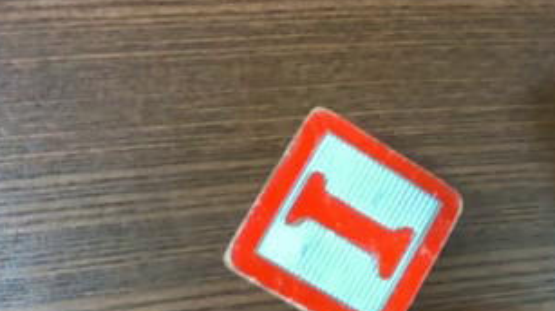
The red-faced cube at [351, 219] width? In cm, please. Approximately 2.9 centimeters.
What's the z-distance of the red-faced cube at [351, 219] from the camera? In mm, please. Approximately 95 millimeters.
